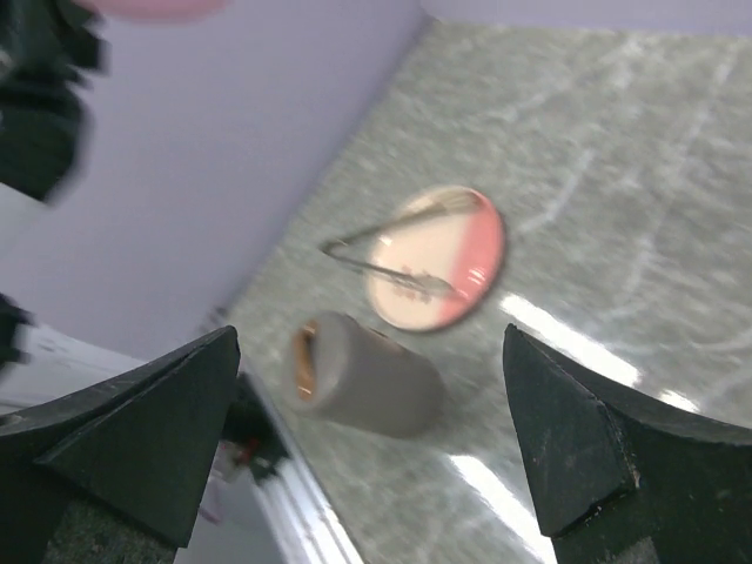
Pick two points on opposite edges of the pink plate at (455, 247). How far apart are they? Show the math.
True size ~ 20.8 cm
Edges: (390, 323), (482, 195)
Apparent size = sqrt((482 - 390)**2 + (323 - 195)**2) = 158 px
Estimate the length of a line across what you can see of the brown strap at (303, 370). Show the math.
True size ~ 7.4 cm
Edges: (303, 400), (305, 326)
Apparent size = sqrt((305 - 303)**2 + (400 - 326)**2) = 74 px
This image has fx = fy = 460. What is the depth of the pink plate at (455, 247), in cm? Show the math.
Distance = focal length * true size / apparent size = 460 * 20.8 / 158 = 60.6 cm
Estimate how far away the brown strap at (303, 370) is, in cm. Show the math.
Distance = focal length * true size / apparent size = 460 * 7.4 / 74 = 46.0 cm
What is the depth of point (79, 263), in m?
0.759
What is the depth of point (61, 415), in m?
0.078
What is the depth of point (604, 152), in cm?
53.6
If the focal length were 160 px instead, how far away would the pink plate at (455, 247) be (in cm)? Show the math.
Distance = focal length * true size / apparent size = 160 * 20.8 / 158 = 21.1 cm
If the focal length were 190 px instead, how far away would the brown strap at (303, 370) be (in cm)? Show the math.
Distance = focal length * true size / apparent size = 190 * 7.4 / 74 = 19.0 cm
